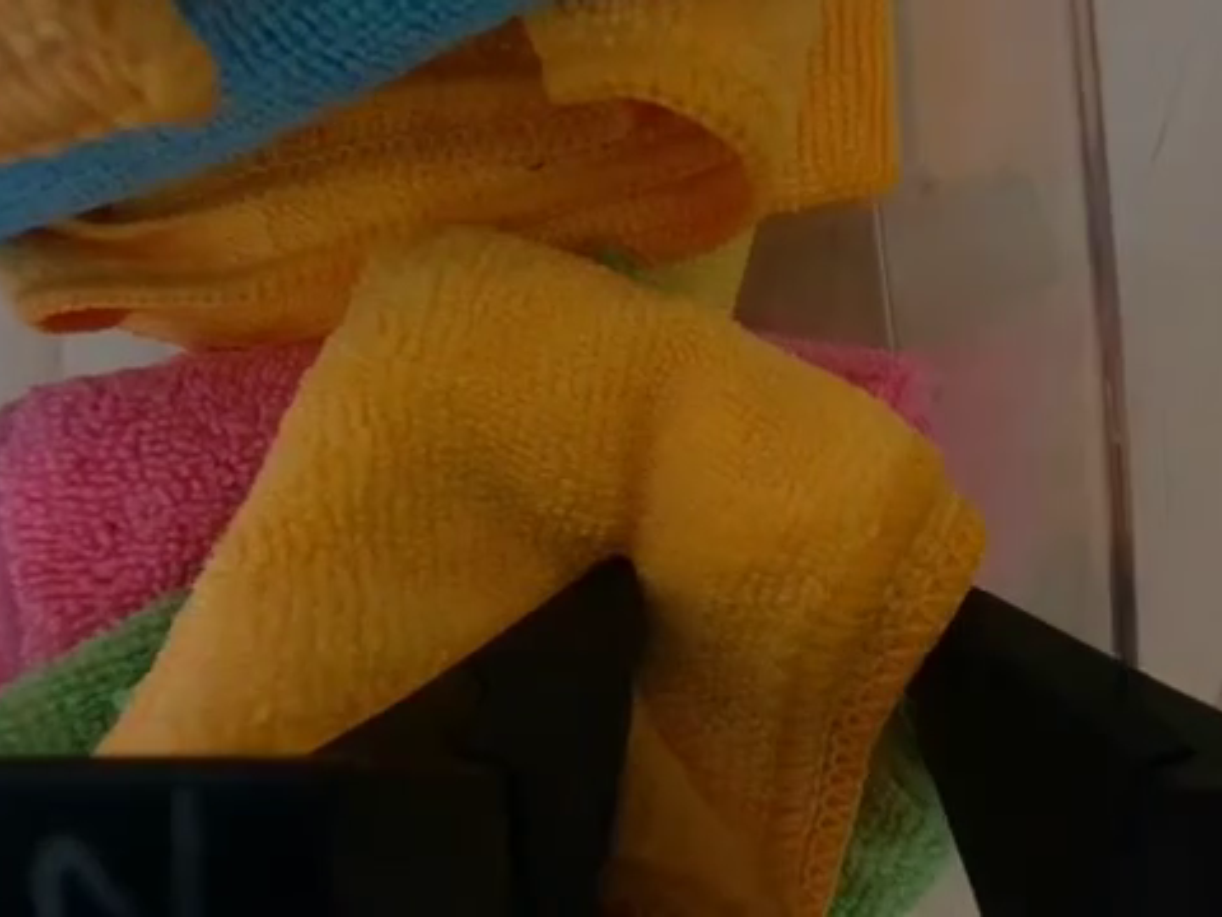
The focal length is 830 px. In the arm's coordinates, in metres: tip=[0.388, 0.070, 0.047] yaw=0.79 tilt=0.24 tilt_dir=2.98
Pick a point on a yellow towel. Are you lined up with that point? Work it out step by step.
Yellow towel: pixel (765, 640)
Going straight down, the gripper lands at: (782, 610)
Gap right in the image ~ -0.001 m
Gap up in the image ~ 0.005 m, ignoring height (the point only appears below the landing spot because of the viewpoint)
Image right, in the arm's axes = (cos(yaw), sin(yaw)) = (cos(0.79), sin(0.79)) = (0.704, 0.710)
Image up, in the arm's axes = (-sin(yaw), cos(yaw)) = (-0.710, 0.704)
Move = gap right * image right + gap up * image up = -0.001 * (0.704, 0.710) + 0.005 * (-0.710, 0.704) = (-0.004, 0.003) m
New position = tip + move = (0.388, 0.070) + (-0.004, 0.003) = (0.384, 0.073) m
Length of the move = sqrt((-0.004)**2 + 0.003**2) = 0.005 m
Lined up (within 0.02 m)? 0.005 < 0.02, so yes
